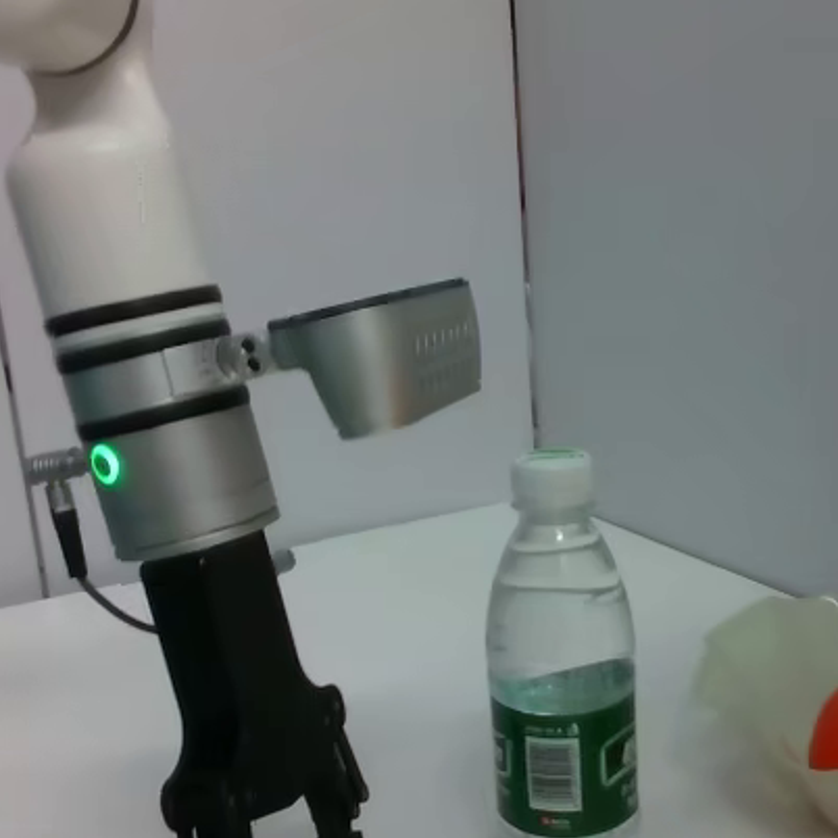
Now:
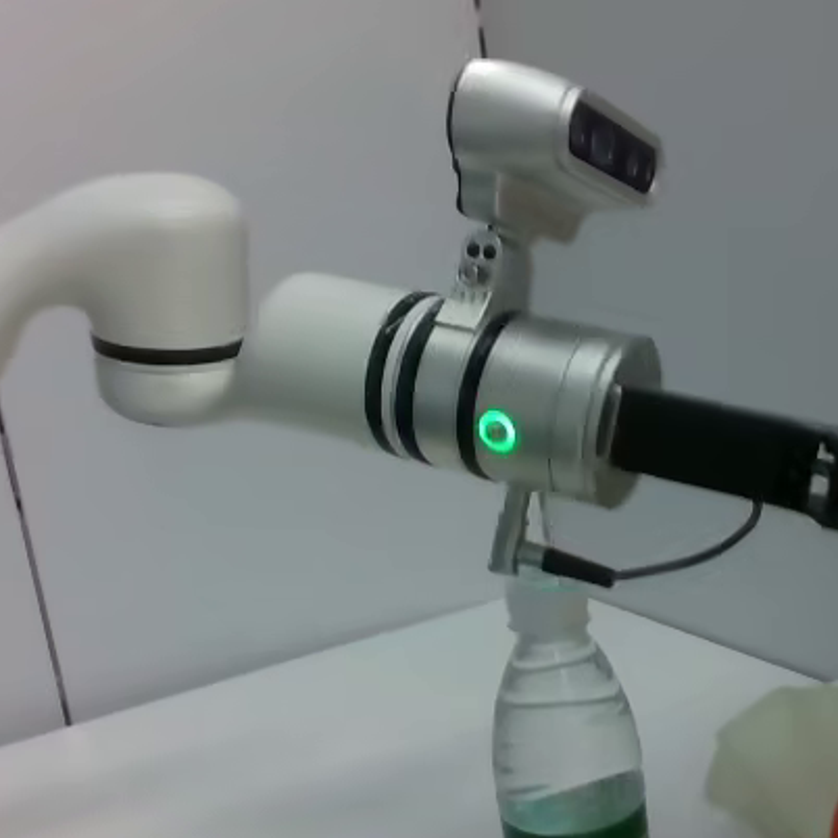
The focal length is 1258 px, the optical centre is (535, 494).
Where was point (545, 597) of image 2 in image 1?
[550, 477]
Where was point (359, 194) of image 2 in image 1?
[372, 78]
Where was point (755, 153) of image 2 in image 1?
[785, 56]
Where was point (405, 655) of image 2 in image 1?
[391, 551]
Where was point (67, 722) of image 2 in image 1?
[44, 594]
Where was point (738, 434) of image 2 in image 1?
moved
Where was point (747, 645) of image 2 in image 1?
[734, 561]
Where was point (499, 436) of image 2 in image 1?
moved
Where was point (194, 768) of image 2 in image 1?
hidden
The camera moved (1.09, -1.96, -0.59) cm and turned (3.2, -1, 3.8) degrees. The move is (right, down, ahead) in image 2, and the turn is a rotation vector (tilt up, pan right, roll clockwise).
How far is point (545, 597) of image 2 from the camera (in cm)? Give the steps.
In image 1: (550, 477)
Lens distortion: small
Without the rotation = (550, 477) rotated by (-3.2, 1, -3.8) degrees = (573, 546)
Shift in y = 546 - 597 = -51 px
Pixels from centre = 546 - 494 = 52 px
Depth = (focal length * move down - pixels from centre * move ahead) / shift = (1258 * (-1.96) - 52 * (-0.59)) / (-51) = (-2465.68 - (-30.68)) / (-51) = -2435 / (-51) = 47.7 cm
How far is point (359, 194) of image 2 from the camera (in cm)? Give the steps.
In image 1: (372, 78)
Lens distortion: small
Without the rotation = (372, 78) rotated by (-3.2, 1, -3.8) degrees = (372, 166)
Shift in y = 166 - 194 = -28 px
Pixels from centre = 166 - 494 = -328 px
Depth = (focal length * move down - pixels from centre * move ahead) / shift = (1258 * (-1.96) - (-328) * (-0.59)) / (-28) = (-2465.68 - 193.52) / (-28) = -2659.2 / (-28) = 95.0 cm
